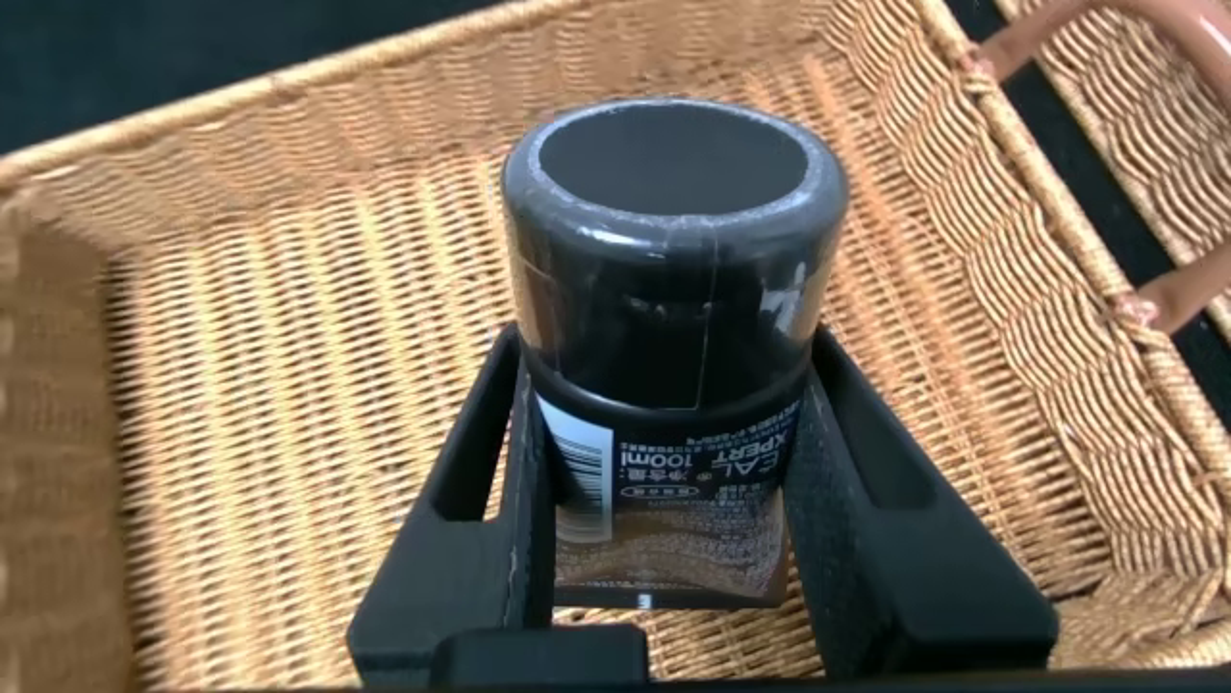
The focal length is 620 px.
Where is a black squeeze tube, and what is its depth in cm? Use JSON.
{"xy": [668, 414], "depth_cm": 9.1}
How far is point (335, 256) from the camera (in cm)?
30.1
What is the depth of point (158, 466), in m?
0.28
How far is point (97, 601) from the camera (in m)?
0.24
